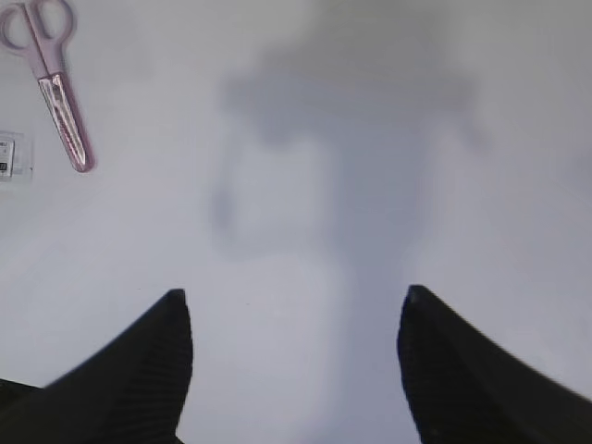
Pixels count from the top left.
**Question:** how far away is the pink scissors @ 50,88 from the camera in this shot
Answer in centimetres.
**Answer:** 32

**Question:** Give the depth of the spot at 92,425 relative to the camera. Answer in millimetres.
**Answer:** 64

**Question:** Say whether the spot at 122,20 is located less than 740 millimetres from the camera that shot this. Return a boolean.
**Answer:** True

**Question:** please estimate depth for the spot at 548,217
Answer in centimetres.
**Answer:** 32

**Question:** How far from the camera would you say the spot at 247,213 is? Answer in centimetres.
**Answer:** 32

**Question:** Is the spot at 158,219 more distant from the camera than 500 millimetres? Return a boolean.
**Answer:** False

